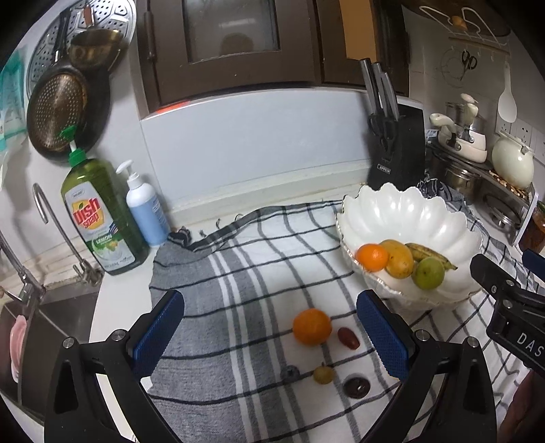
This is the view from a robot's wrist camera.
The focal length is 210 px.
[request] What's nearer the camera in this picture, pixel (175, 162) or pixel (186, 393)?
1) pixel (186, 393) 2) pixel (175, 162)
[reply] 1
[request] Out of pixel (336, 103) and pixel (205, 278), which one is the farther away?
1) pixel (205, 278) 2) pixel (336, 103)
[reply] 2
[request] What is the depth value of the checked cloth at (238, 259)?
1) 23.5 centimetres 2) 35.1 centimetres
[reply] 2
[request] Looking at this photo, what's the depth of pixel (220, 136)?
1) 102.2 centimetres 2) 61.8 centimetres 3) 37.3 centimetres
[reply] 3
